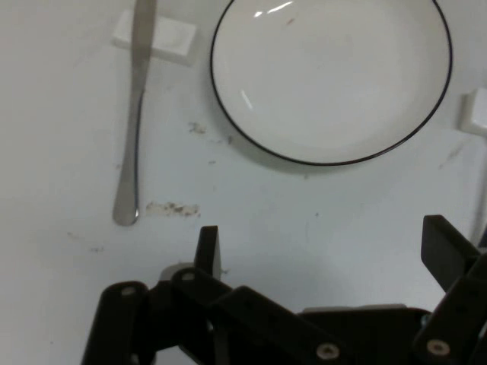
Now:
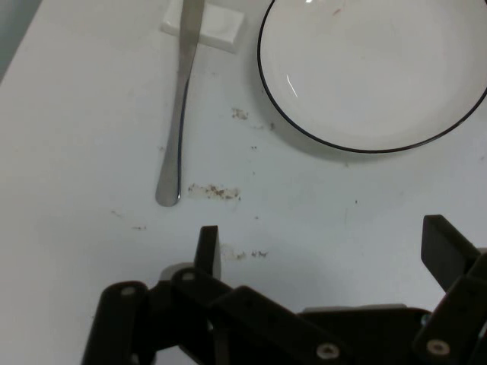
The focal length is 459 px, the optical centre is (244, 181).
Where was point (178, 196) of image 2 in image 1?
[136, 215]
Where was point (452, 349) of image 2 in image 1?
on the gripper
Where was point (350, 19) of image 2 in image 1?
[304, 28]
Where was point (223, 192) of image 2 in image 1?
[182, 208]
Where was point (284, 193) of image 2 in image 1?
[245, 208]
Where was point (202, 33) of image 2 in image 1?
[154, 46]
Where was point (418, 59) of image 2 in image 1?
[373, 67]
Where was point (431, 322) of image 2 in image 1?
on the gripper
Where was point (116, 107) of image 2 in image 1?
[68, 125]
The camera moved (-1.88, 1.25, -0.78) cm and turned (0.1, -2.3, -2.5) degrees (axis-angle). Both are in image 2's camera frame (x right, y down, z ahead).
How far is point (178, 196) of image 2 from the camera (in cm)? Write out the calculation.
In image 1: (136, 215)
Lens distortion: small
With the camera's turn undone = (136, 215) rotated by (-0.1, 2.3, 2.5) degrees = (154, 211)
Disparity in x = 154 - 178 = -24 px
Pixels from centre = 154 - 244 = -90 px
Depth = (focal length × move right - pixels from centre × move ahead) / disparity = (459 × (-1.88) - (-90) × (-0.78)) / (-24) = (-862.92 - 70.2) / (-24) = -933.12 / (-24) = 38.9 cm
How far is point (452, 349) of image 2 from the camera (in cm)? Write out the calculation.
In image 1: it moves with the camera, so can't triangulate
Depth by eye ≈ 9.2 cm
